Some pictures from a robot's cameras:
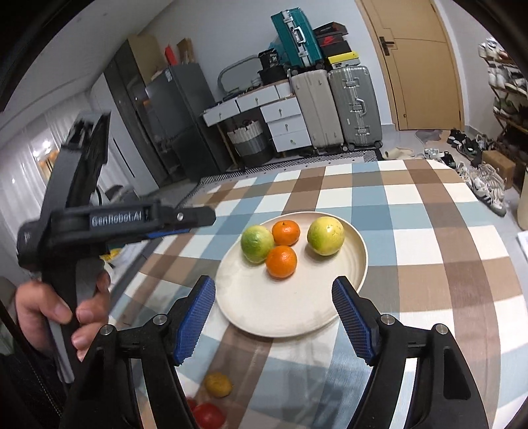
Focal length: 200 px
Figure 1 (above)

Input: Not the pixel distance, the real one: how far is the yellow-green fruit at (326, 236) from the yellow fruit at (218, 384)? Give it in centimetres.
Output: Roughly 21.2 centimetres.
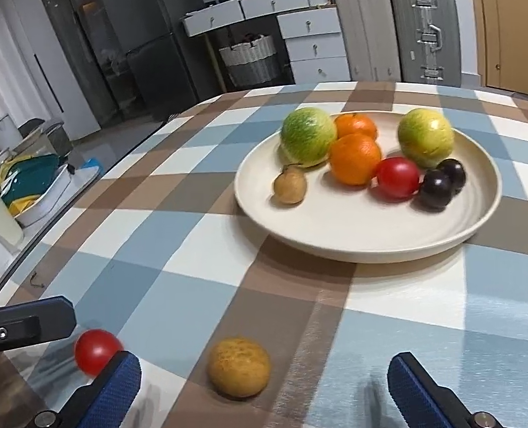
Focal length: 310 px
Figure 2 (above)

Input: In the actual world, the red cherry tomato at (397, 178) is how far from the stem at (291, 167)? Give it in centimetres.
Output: ~7.9 centimetres
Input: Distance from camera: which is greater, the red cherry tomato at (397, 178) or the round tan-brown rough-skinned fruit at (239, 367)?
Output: Farther: the red cherry tomato
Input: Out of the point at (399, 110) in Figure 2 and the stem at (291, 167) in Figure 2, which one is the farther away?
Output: That's the point at (399, 110) in Figure 2.
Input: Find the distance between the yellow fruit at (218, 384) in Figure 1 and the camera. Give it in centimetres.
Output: Around 15.6 centimetres.
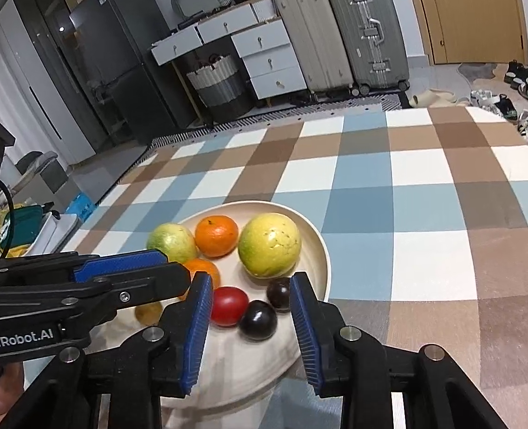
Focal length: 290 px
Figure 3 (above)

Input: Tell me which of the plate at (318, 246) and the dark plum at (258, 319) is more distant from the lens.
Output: Farther: the plate
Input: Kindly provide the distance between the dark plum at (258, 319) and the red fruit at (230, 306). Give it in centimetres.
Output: About 2.4 centimetres.
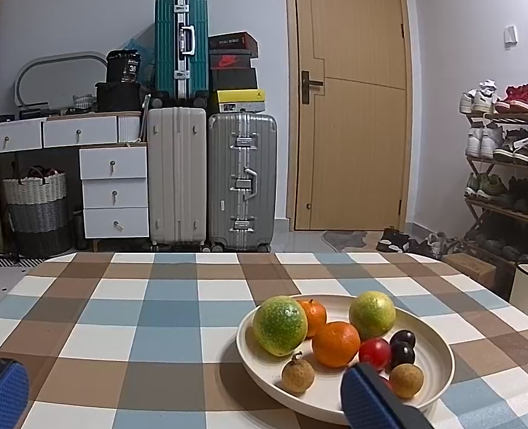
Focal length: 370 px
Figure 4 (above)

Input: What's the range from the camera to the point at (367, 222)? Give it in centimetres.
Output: 336.0 centimetres or so.
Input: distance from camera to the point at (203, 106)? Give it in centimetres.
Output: I'd say 223.1 centimetres.
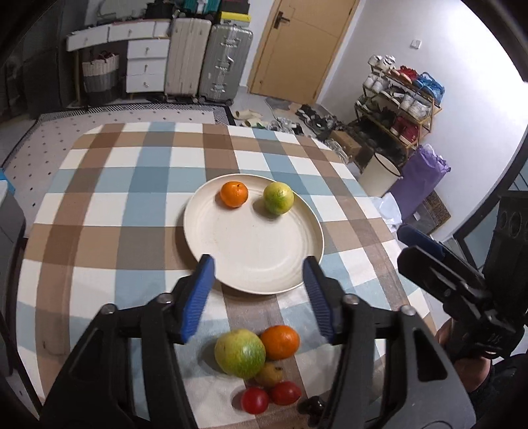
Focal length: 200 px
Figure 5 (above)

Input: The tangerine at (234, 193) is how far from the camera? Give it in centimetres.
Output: Maybe 33.5 centimetres.
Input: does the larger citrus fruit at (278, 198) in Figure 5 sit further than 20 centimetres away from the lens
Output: yes
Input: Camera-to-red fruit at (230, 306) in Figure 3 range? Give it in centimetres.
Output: I'd say 19.8 centimetres.
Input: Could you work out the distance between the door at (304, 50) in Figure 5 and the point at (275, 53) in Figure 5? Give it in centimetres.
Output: Looks like 45.1 centimetres.
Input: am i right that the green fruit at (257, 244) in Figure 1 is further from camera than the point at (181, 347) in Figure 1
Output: yes
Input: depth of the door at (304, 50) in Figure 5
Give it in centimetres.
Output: 225.0 centimetres or so.
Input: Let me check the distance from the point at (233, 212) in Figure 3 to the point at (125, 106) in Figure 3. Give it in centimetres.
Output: Roughly 289.4 centimetres in a straight line.
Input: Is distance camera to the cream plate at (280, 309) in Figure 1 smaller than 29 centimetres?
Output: yes
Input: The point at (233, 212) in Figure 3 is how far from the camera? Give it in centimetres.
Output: Close to 29.4 centimetres.
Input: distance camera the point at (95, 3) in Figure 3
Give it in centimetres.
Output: Close to 172.8 centimetres.
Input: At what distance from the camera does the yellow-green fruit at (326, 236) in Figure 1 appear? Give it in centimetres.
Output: Maybe 24.4 centimetres.
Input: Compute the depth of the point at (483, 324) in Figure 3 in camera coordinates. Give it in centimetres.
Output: About 13.7 centimetres.
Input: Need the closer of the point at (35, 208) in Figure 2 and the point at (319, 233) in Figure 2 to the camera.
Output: The point at (319, 233) in Figure 2.
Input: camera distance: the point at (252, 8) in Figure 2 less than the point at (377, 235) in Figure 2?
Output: no
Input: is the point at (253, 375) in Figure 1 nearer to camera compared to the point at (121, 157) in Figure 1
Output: yes
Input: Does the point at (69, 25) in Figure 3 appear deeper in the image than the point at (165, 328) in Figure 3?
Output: yes
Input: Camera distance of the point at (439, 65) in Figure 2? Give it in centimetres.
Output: Depth: 160.0 centimetres.
